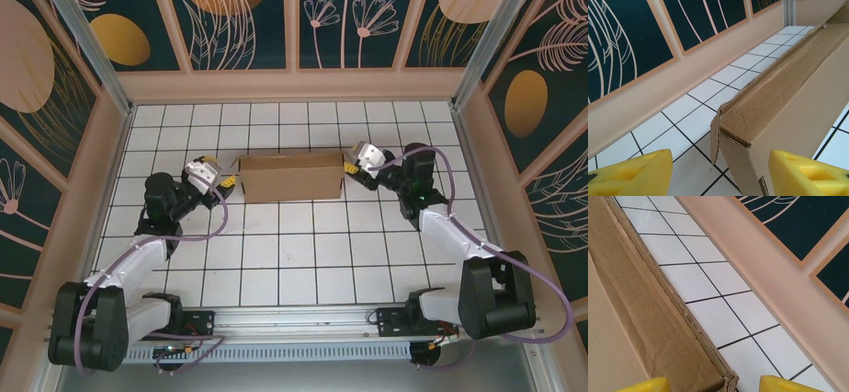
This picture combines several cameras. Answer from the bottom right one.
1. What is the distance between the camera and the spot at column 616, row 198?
Approx. 56.1 centimetres.
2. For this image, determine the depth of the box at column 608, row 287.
Approx. 16.9 centimetres.
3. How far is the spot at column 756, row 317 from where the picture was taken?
Approx. 48.9 centimetres.
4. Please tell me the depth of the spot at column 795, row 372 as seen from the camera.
Approx. 42.8 centimetres.
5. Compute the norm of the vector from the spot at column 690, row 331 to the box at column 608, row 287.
Approx. 6.7 centimetres.
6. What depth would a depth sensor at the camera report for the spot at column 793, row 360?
Approx. 44.9 centimetres.
